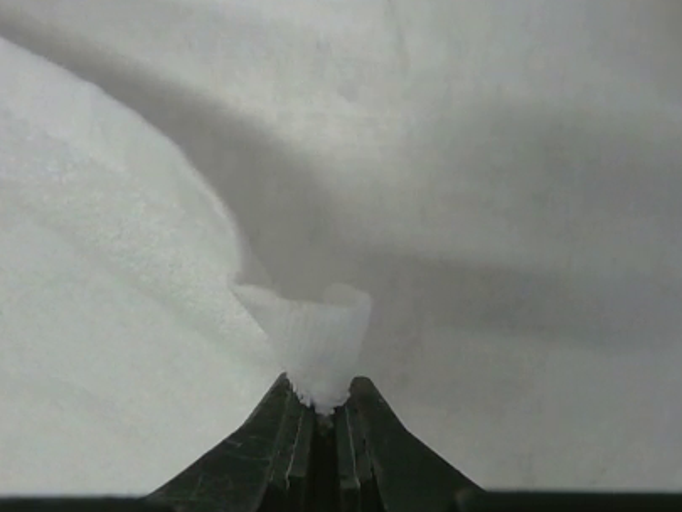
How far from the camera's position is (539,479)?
0.773 feet

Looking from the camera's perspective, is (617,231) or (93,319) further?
(93,319)

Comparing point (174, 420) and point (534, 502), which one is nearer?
point (534, 502)

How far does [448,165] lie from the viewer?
0.228 meters

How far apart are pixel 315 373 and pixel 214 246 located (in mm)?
116

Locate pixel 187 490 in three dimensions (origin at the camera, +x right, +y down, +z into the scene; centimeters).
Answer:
(-1.8, 2.8, 7.7)

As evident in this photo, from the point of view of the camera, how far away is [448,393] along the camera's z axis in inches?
9.30

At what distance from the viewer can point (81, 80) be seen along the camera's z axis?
0.236 meters

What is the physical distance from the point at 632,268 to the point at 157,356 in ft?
0.566

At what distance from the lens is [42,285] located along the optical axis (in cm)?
25.1

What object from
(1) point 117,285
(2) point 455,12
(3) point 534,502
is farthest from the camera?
(1) point 117,285

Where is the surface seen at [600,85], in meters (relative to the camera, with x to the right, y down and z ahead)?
(0.084, -0.055, 0.219)

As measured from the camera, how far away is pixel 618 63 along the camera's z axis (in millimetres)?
217

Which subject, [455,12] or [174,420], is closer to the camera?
[455,12]

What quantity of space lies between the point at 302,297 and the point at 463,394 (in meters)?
0.068

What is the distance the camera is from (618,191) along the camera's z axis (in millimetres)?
221

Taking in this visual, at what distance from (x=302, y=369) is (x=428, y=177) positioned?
4.63 inches

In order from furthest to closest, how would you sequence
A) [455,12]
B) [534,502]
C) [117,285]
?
1. [117,285]
2. [455,12]
3. [534,502]

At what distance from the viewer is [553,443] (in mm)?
234

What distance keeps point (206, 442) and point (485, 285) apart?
0.120 m

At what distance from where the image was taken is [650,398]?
228 mm

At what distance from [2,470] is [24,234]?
9.8cm

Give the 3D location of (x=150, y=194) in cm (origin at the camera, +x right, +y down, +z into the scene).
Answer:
(-6.8, -2.2, 23.6)
